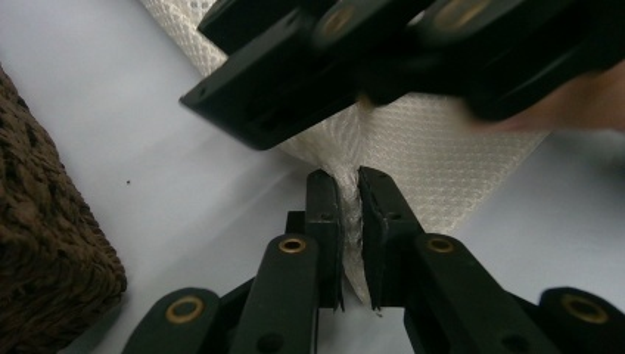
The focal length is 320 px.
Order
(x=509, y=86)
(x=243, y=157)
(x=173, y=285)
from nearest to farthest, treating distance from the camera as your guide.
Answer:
(x=509, y=86), (x=173, y=285), (x=243, y=157)

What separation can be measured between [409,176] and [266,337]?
0.260 ft

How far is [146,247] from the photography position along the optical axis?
100 millimetres

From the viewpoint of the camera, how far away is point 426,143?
0.119m

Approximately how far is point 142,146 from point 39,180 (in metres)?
0.042

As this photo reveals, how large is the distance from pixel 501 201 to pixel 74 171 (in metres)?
0.156

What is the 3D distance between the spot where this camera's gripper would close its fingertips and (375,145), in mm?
22

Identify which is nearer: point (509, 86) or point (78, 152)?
point (509, 86)

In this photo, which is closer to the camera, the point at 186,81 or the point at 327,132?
the point at 327,132

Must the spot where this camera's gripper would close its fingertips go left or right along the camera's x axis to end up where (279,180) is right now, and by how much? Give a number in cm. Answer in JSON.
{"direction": "left", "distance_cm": 2.2}

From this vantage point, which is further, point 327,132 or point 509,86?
point 327,132

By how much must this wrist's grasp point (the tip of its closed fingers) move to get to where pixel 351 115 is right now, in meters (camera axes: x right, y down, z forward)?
(0.003, -0.027, -0.006)

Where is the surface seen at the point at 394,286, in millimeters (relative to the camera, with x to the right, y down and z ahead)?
(19, 25, 71)

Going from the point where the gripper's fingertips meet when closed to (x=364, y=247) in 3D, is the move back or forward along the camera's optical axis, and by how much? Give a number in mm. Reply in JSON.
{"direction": "back", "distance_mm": 29}

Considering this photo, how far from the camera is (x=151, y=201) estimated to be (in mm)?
108

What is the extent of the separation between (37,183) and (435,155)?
0.119 meters

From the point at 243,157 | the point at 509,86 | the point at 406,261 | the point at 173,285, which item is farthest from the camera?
the point at 243,157

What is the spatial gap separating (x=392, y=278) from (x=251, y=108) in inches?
1.94

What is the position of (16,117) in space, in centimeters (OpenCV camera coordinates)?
(-8.9, -1.8, 9.6)

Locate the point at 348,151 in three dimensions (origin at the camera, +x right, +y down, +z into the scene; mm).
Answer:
(12, -8, 103)

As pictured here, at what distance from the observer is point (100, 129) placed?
120mm

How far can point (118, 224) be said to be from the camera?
0.103m

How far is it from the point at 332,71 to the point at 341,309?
69mm

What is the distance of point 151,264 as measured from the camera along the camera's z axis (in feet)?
0.321

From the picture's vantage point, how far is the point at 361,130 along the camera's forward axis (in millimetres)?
111

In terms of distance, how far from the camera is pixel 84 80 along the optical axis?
0.131m

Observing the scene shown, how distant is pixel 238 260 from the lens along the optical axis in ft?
0.330
